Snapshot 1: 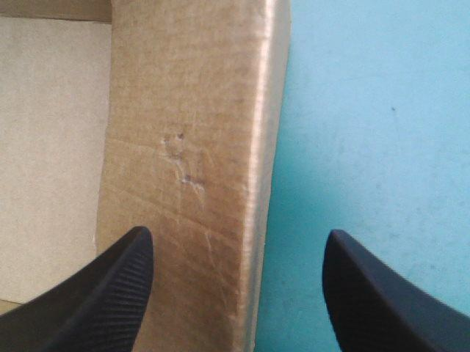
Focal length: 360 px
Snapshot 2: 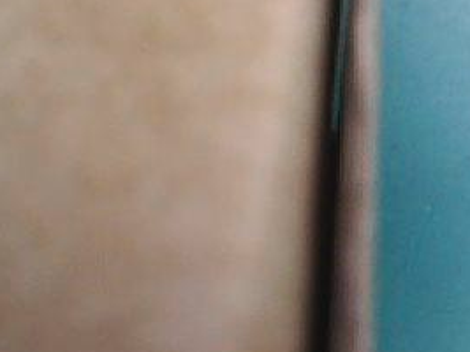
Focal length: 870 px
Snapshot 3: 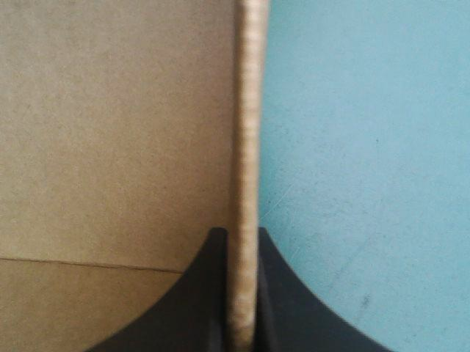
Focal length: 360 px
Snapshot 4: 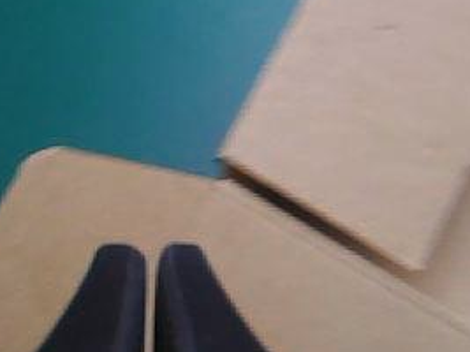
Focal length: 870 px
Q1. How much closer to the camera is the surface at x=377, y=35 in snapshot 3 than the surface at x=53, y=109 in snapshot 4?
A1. 18.1 cm.

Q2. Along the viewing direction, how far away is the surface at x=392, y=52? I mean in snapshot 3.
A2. 36.6 cm.

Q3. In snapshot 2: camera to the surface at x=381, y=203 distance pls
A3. 23.2 cm.

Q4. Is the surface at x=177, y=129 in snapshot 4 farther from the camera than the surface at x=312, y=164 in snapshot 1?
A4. Yes.

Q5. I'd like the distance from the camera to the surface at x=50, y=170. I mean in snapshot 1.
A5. 23.0 cm.

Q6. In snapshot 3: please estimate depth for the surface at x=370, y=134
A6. 35.1 cm.

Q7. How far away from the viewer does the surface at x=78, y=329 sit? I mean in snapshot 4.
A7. 9.6 cm.

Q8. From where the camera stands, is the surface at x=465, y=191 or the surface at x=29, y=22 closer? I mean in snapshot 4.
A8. The surface at x=465, y=191.

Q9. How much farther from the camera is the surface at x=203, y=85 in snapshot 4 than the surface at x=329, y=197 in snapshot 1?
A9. 33.8 cm.

